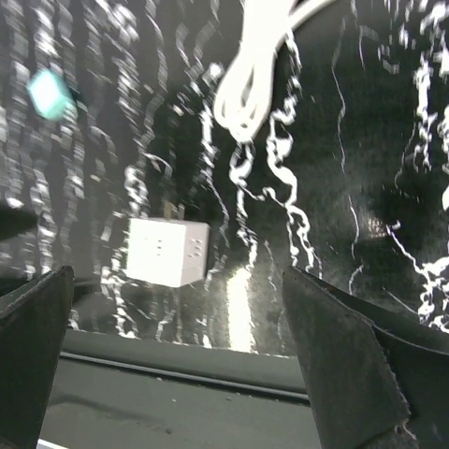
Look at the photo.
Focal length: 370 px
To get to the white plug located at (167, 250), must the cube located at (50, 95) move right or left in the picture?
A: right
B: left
A
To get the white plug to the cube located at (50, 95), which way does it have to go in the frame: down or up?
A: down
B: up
B
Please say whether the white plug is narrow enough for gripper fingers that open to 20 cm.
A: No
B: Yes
B
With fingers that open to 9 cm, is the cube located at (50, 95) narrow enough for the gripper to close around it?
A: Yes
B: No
A
